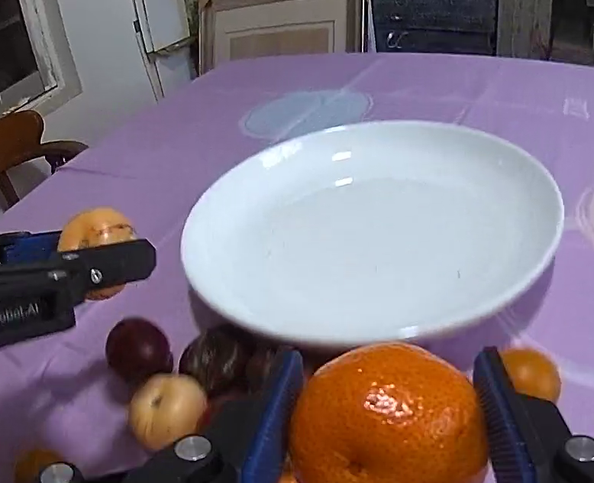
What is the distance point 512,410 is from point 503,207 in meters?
0.264

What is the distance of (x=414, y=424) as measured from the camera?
0.088m

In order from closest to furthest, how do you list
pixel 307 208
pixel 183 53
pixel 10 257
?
pixel 10 257 → pixel 307 208 → pixel 183 53

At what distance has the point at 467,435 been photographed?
9.0cm

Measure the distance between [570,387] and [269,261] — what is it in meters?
0.210

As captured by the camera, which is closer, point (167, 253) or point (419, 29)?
point (167, 253)

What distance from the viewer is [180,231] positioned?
40.5cm

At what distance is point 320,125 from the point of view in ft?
1.719

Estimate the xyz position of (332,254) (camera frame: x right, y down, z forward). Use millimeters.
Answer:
(24, 9, 322)

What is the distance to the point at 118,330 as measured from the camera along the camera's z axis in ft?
0.872

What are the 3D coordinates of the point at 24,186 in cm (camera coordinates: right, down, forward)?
(-80.0, -15.6, 119.0)

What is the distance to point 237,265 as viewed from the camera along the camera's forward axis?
12.85 inches

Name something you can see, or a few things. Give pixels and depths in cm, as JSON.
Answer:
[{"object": "orange mandarin", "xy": [390, 440], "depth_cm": 8.7}]

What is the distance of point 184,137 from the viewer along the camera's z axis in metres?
0.586

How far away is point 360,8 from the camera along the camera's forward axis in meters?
1.301

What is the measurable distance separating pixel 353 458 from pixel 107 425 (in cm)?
21.9

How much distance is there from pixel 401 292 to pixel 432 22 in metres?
1.287

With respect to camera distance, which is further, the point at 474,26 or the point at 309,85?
the point at 474,26
